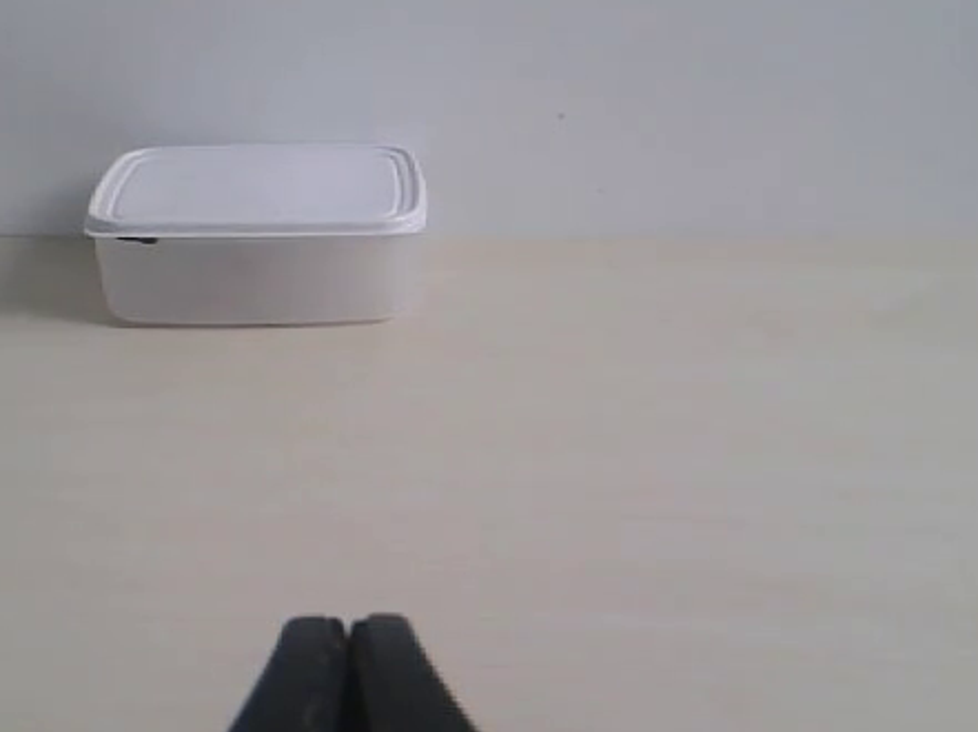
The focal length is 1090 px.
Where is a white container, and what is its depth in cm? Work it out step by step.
Location: (300, 234)
Opposite edges: (92, 235), (418, 235)
Size in pixels = 418 - 92 = 326 px
Physical size ≈ 17.0 cm
Depth = focal length · physical size / size in pixels = 1090 · 17.0 / 326 = 56.8 cm
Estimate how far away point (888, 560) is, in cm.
42.2
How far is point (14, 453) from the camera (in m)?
0.49
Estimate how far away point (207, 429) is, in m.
0.51
